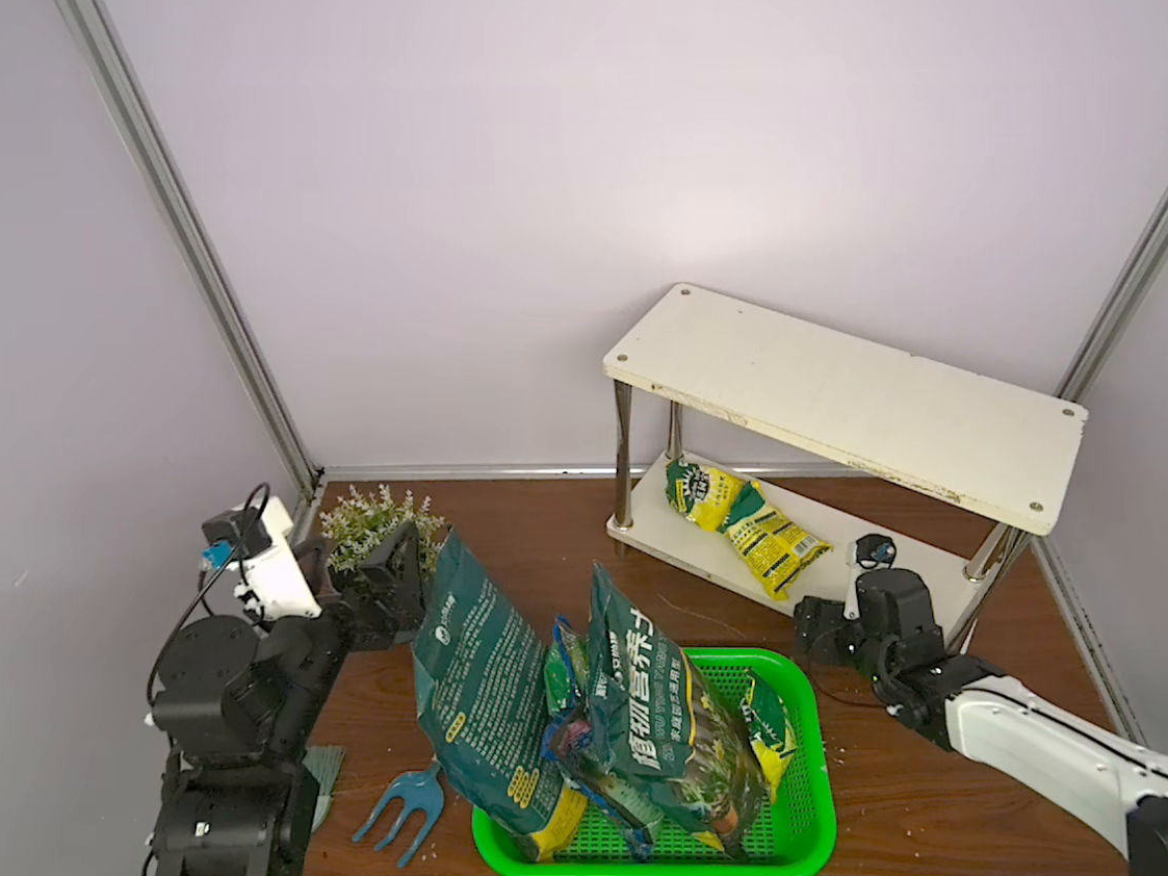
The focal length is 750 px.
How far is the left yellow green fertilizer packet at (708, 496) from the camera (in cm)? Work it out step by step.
Opposite edges: (663, 483), (752, 510)
True span ~ 13.0 cm
Span in the image = sqrt((752 - 663)**2 + (510 - 483)**2) = 93 px
Distance from the camera = focal length * true span / span in the image = 750 * 13.0 / 93 = 104.8 cm
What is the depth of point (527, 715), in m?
0.77
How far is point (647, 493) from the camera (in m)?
1.12
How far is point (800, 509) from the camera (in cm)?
110.2
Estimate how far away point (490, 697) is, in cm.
73.9
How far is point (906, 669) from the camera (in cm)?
69.0
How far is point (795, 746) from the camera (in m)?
0.85
